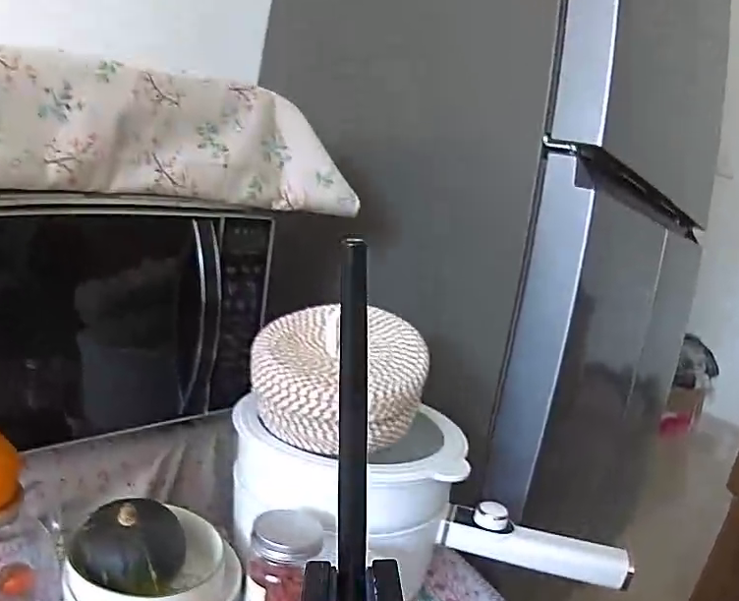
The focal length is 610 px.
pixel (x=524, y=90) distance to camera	70.8 cm
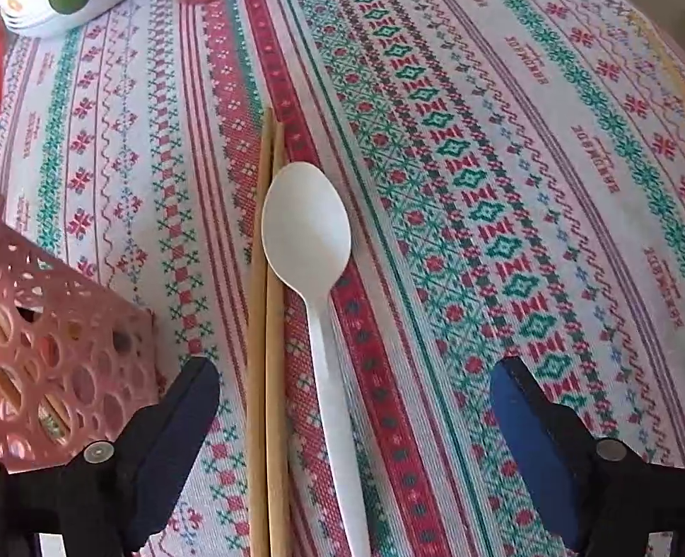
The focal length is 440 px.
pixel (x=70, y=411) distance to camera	10.7 cm
